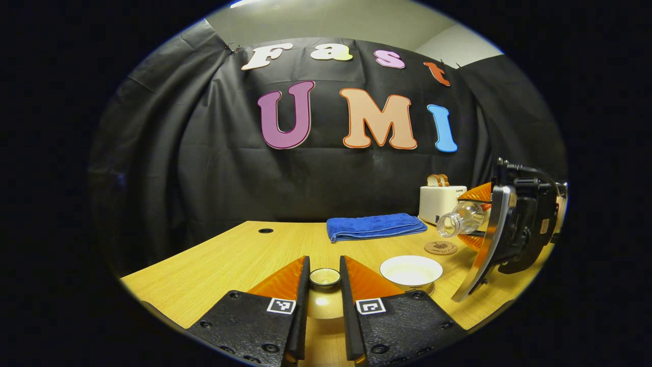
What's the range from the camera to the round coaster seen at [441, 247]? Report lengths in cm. 28.5 cm
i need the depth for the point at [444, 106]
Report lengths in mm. 578 mm
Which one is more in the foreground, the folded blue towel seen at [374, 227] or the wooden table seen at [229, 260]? the wooden table
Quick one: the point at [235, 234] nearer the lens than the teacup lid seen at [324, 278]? no
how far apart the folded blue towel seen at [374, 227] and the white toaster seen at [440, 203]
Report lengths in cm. 24.9 cm
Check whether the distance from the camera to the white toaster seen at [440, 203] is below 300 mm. no
